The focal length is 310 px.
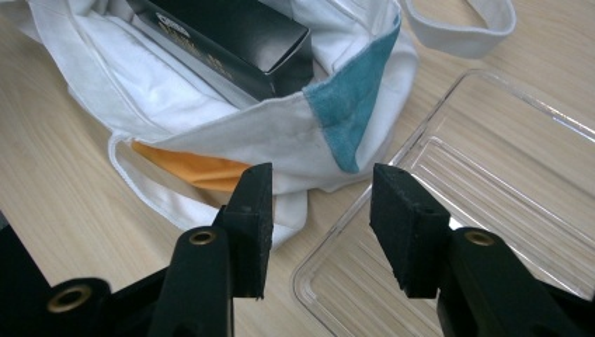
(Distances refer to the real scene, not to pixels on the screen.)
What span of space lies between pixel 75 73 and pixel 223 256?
0.806 ft

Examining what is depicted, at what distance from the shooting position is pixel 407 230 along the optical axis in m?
0.076

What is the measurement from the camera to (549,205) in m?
0.213

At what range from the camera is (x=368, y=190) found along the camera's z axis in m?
0.226

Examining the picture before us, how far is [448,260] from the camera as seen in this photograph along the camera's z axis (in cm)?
7.1

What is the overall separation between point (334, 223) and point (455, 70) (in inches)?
6.68

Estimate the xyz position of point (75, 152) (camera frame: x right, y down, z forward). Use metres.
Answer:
(-0.189, -0.013, 0.257)

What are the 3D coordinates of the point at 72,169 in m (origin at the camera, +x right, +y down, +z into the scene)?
(-0.187, 0.001, 0.252)

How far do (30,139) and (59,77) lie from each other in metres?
0.066

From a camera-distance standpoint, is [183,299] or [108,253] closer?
[183,299]

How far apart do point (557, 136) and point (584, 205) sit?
5.4 cm

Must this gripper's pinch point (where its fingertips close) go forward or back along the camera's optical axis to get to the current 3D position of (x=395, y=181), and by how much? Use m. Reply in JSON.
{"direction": "back", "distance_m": 0.025}

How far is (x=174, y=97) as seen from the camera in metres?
0.245

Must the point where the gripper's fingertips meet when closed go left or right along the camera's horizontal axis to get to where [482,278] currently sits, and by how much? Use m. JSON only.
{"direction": "right", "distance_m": 0.026}

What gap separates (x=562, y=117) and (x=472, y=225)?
120 mm

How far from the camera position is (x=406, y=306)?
196mm

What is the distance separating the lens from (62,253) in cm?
22.6

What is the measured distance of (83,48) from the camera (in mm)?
245

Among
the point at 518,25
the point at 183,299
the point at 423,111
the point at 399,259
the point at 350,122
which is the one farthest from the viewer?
the point at 518,25

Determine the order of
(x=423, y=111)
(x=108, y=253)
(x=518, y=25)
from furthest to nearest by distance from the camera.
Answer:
(x=518, y=25), (x=423, y=111), (x=108, y=253)

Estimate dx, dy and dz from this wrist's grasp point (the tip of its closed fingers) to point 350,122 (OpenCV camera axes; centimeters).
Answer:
(1.7, -2.9, 3.8)

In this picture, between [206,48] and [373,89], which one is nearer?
[373,89]

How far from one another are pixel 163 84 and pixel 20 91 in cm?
15.8

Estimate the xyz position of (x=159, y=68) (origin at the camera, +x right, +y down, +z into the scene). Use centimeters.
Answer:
(-11.2, -8.1, 24.7)

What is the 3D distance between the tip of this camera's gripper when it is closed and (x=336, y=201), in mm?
116

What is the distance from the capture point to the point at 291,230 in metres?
0.192
